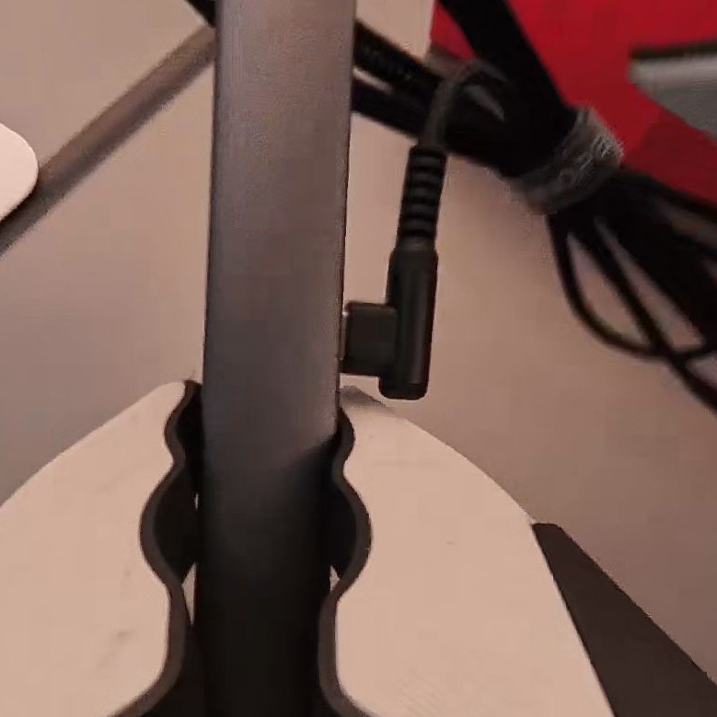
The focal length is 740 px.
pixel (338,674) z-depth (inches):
3
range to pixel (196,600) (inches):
4
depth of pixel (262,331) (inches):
4
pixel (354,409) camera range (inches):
5
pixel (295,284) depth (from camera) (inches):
4
